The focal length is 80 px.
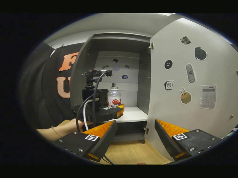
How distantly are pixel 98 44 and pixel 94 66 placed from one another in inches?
8.68

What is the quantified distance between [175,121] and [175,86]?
121 mm

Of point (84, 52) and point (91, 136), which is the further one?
point (84, 52)

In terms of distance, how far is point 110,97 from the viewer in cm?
39.4

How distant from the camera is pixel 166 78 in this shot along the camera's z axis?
23.0cm

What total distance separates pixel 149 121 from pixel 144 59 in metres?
0.469

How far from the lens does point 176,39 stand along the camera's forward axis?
151 mm

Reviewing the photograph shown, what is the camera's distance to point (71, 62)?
2.661ft

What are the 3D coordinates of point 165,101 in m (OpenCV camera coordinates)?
(0.158, 0.049, 0.234)

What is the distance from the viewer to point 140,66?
60.9cm

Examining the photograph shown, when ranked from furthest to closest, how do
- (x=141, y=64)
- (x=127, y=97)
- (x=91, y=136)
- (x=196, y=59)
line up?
(x=127, y=97)
(x=141, y=64)
(x=196, y=59)
(x=91, y=136)

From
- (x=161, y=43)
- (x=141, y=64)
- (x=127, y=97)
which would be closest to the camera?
(x=161, y=43)

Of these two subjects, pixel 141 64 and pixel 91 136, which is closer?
pixel 91 136

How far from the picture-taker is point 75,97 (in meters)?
0.351

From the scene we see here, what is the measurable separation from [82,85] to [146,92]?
0.389 meters

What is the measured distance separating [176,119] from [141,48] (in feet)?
1.963

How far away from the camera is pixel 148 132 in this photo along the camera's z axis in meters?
0.351

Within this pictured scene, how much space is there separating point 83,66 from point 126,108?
464 millimetres

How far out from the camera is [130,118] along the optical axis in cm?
39.8

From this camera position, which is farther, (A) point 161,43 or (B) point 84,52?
(B) point 84,52

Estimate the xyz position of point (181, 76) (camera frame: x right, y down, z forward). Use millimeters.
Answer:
(165, -41, 160)

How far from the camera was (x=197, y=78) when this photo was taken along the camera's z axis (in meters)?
0.106

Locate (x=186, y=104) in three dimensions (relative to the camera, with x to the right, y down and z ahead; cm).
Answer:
(16.3, 4.4, 13.7)
